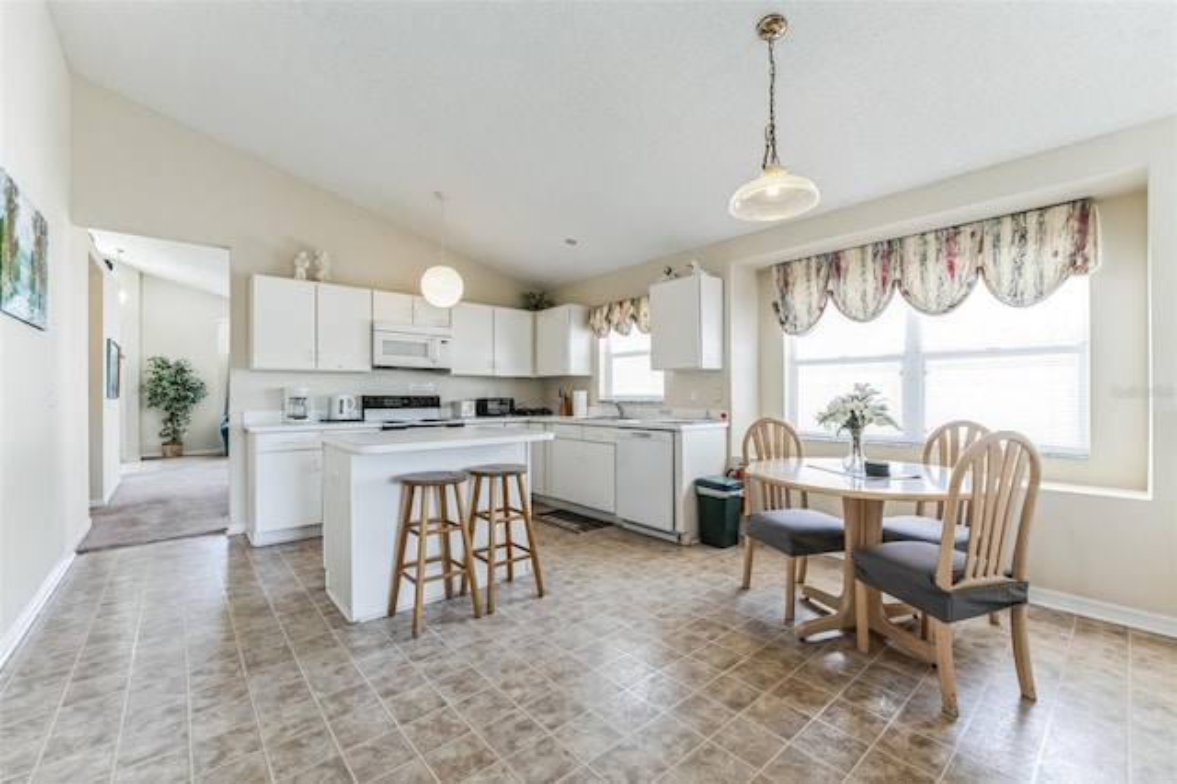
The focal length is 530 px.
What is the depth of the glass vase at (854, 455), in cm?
262.7
